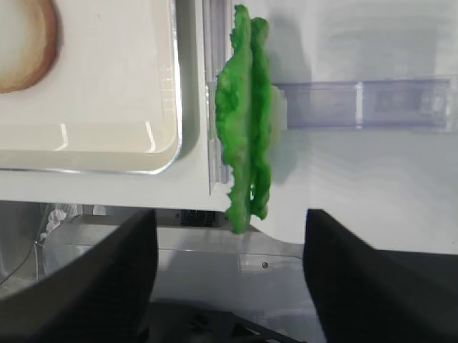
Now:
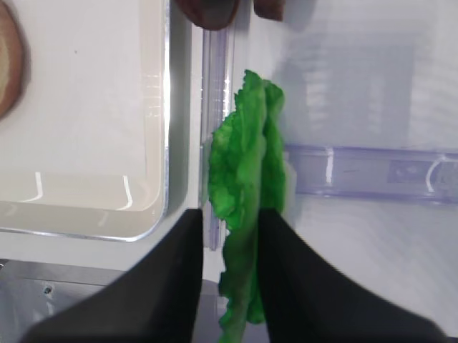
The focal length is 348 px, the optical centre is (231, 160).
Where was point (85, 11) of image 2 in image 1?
out of view
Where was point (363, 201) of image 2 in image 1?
[354, 130]
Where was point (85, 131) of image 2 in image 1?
[110, 84]
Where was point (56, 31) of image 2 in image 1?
out of view
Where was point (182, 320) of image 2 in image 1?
on the gripper
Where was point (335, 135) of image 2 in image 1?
[325, 72]
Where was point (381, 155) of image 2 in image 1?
[367, 87]
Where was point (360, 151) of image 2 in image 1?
[348, 85]
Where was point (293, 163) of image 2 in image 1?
[287, 97]
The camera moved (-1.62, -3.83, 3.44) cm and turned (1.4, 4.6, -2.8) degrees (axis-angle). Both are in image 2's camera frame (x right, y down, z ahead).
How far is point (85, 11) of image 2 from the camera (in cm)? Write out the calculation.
Same point in image 1: out of view, so can't triangulate
Depth ≈ 21.7 cm
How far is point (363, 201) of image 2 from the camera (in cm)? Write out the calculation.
Same point in image 1: (354, 130)
Lens distortion: small
Without the rotation = (354, 130) rotated by (-1.4, -4.6, 2.8) degrees = (324, 144)
Parallax in y = 144 - 201 = -57 px
Pixels from centre = 144 - 160 = -16 px
Depth = (focal length × move down - pixels from centre × move ahead) / parallax = (348 × (-3.83) - (-16) × 3.44) / (-57) = (-1332.84 - (-55.04)) / (-57) = -1277.8 / (-57) = 22.4 cm
